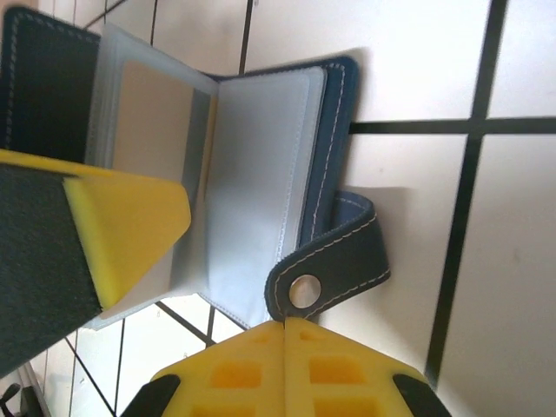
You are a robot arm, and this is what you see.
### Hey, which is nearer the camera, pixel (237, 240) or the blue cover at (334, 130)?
the blue cover at (334, 130)

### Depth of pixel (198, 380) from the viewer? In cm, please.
6.2 centimetres

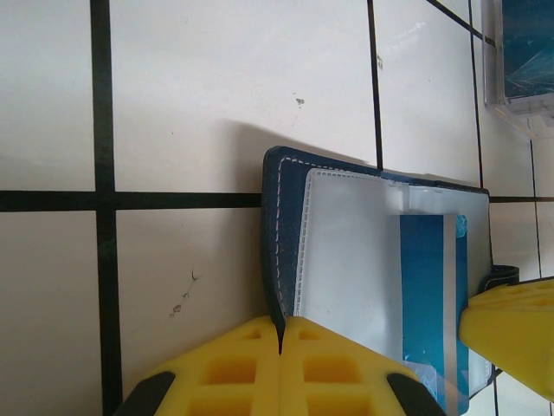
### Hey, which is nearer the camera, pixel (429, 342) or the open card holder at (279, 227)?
the open card holder at (279, 227)

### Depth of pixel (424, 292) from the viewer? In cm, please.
12.9 centimetres

